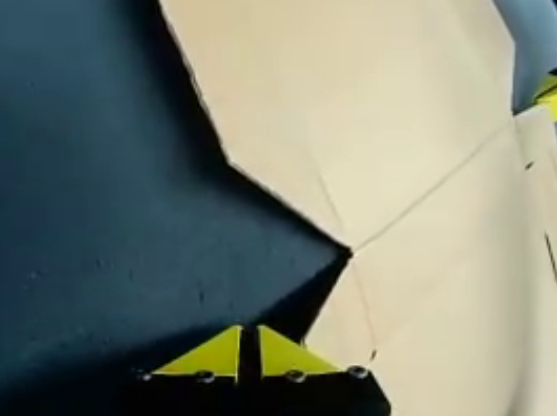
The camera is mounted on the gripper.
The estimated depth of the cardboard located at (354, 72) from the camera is 16.6 centimetres.
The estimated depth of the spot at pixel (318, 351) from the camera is 12.9 centimetres.
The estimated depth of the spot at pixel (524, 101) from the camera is 30.0 centimetres.
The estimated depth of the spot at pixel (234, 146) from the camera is 11.4 centimetres.
